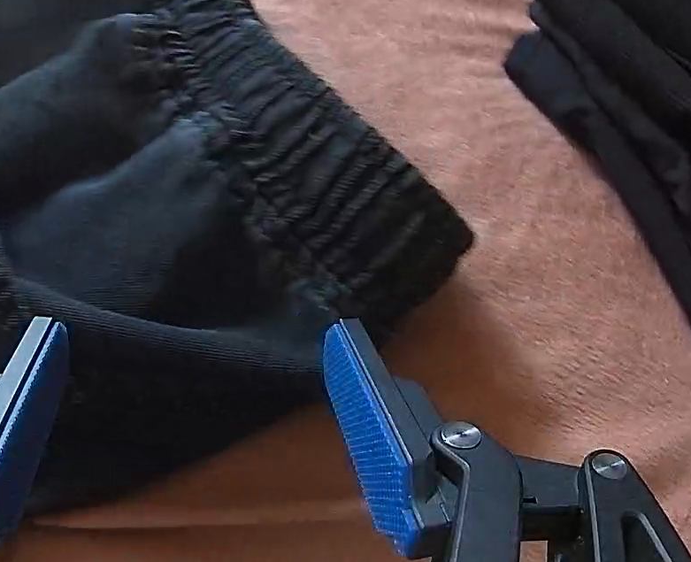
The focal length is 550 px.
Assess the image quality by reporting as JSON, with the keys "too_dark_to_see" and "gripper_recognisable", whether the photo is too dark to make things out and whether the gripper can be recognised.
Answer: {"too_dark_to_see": false, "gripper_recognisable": true}
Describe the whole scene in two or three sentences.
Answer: A dark garment with a gathered, elastic-looking band lies on a soft, orange-brown cloth surface. More dark fabric, apparently folded, sits at the upper right. Two gripper fingers with blue textured pads reach in from the bottom of the view, on either side of the garment's lower part.
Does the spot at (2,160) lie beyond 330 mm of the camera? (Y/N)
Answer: N
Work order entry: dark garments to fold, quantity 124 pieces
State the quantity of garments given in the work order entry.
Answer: 124 pieces
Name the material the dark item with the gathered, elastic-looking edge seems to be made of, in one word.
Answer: Fabric
